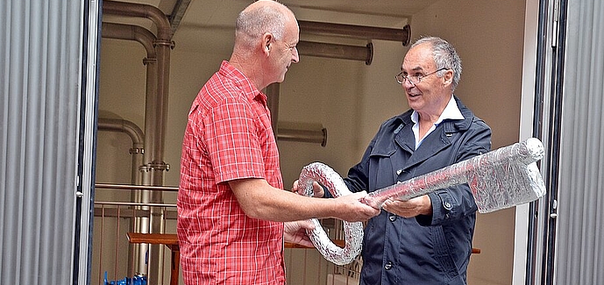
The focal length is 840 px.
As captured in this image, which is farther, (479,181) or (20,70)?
(20,70)

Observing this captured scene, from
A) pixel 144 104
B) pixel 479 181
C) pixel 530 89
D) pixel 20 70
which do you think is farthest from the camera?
pixel 144 104

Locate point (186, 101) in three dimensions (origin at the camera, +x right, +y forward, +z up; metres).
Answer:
(-1.23, 8.89, 0.44)

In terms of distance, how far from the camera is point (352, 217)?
1.98 metres

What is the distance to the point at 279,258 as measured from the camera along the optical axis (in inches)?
84.1

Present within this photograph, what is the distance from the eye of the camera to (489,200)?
6.46ft

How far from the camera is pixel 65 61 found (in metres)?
2.52

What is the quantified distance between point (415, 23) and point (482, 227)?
2.08m

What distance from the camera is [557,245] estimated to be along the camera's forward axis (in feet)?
9.77

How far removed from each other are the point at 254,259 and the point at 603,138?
159 cm

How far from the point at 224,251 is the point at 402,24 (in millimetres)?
5518

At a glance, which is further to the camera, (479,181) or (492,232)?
(492,232)

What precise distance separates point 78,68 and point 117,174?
6.55m

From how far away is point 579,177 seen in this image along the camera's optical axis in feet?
9.84

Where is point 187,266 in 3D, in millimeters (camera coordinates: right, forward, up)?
(-284, 2079, -306)

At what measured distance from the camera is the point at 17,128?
2.50 metres

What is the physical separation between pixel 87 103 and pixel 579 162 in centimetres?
171

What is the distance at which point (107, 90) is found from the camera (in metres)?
8.72

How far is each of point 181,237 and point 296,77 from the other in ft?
22.3

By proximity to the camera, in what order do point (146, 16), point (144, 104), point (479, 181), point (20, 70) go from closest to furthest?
point (479, 181) → point (20, 70) → point (146, 16) → point (144, 104)

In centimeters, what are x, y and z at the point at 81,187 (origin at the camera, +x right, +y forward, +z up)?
(-67, 255, -14)

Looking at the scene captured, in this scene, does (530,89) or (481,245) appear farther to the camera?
(481,245)

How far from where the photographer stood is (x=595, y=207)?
3023mm
